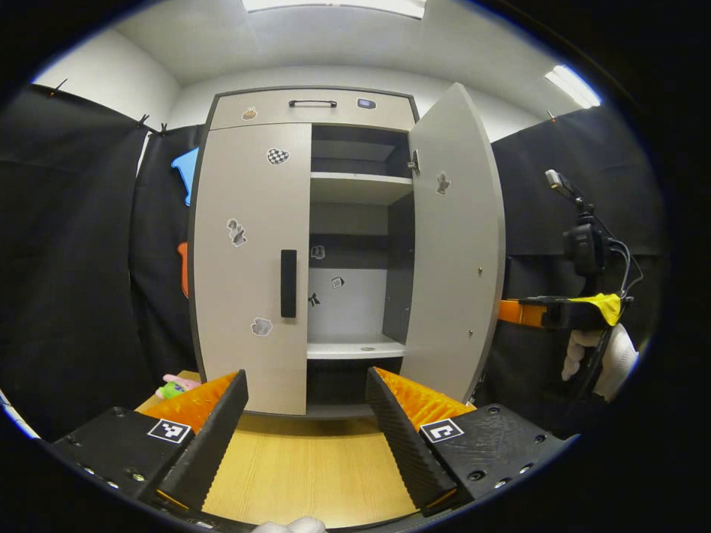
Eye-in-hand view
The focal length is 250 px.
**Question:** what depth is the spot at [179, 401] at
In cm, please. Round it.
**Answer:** 7 cm

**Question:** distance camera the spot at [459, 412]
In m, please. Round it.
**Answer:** 0.08 m

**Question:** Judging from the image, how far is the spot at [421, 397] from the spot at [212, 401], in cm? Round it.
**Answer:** 11 cm

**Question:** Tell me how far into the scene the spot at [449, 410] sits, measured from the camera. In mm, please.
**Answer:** 88 mm

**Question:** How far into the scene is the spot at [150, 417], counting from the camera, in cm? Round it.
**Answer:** 5 cm

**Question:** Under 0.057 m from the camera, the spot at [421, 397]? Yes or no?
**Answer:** no

